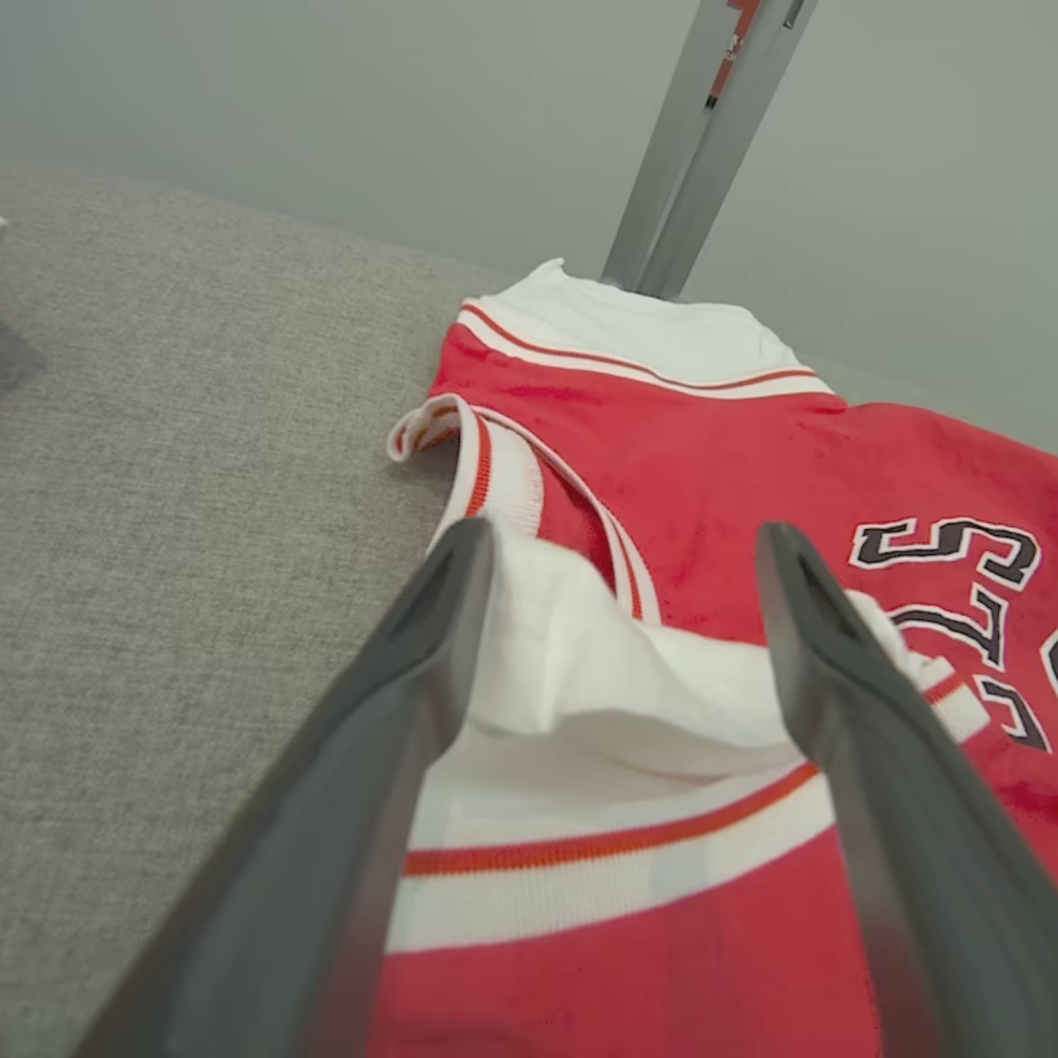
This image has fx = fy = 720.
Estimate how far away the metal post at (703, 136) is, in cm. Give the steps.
Real size: about 7.6 cm
Edge pixels: (659, 116), (744, 156)
Apparent size = sqrt((744 - 659)^2 + (156 - 116)^2) = 94 px
Depth = focal length * real size / apparent size = 720 * 7.6 / 94 = 58.2 cm
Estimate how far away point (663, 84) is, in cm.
52.7
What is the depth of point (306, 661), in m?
0.151
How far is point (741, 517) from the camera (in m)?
0.219
